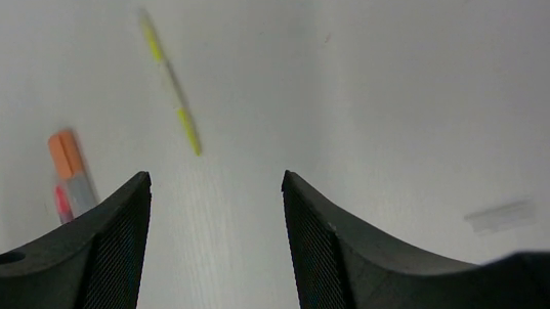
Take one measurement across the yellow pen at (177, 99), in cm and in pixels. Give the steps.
Physical size ≈ 14.4 cm
Edges: (140, 10), (200, 153)
Size in the image = √((200 − 140)² + (153 − 10)²) = 155 px
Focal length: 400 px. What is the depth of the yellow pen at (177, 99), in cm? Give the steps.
Depth = focal length × physical size ÷ size in the image = 400 × 14.4 ÷ 155 = 37.2 cm
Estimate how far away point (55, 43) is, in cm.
39.5
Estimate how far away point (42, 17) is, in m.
0.399
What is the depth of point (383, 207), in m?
0.316
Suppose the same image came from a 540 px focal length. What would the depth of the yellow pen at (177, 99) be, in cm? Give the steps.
Depth = focal length × physical size ÷ size in the image = 540 × 14.4 ÷ 155 = 50.2 cm
